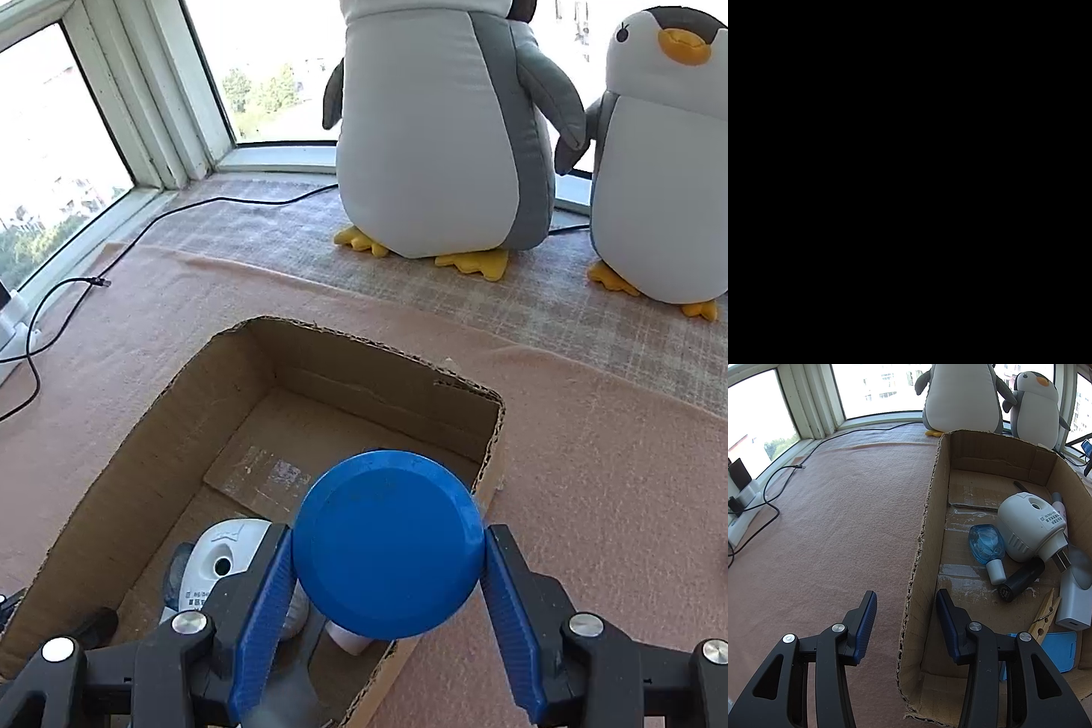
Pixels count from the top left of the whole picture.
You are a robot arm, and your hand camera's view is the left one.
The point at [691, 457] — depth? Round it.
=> roughly 0.21 m
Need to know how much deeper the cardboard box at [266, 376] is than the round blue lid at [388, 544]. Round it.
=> roughly 0.19 m
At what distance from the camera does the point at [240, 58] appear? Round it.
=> roughly 0.48 m
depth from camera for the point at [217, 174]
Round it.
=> roughly 0.60 m
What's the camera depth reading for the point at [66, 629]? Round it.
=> roughly 0.19 m
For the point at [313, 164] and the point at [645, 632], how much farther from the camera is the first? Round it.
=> roughly 0.35 m
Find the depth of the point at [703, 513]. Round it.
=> roughly 0.19 m
